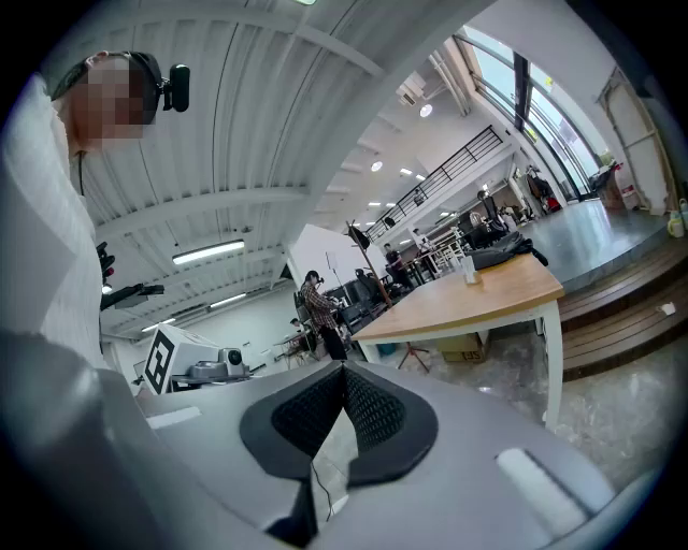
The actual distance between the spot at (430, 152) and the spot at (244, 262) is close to 704.1 centimetres.
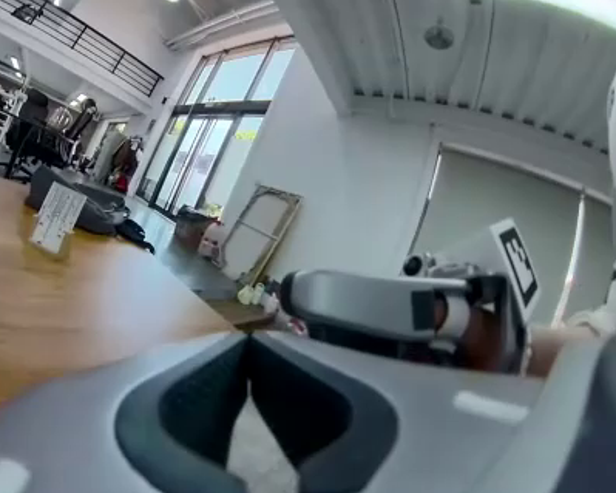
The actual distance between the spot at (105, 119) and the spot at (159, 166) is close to 283.3 centimetres.
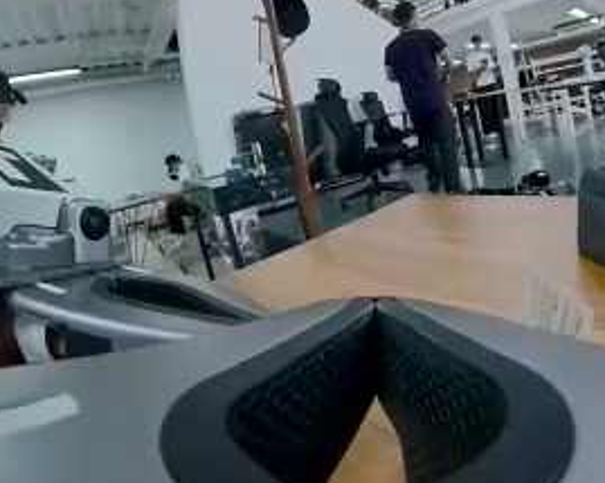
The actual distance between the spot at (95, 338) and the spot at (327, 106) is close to 275.5 centimetres.
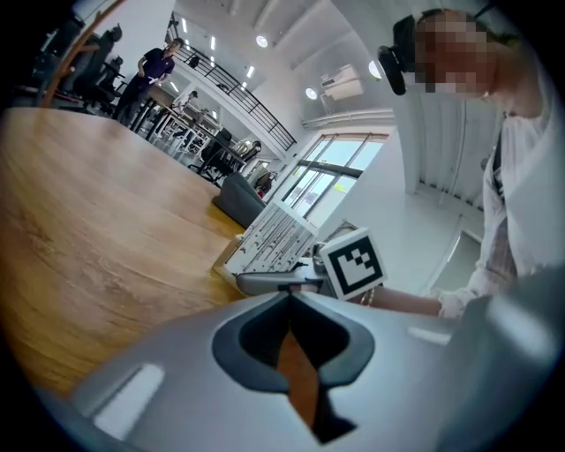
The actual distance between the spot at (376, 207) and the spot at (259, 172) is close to 470.7 centimetres.
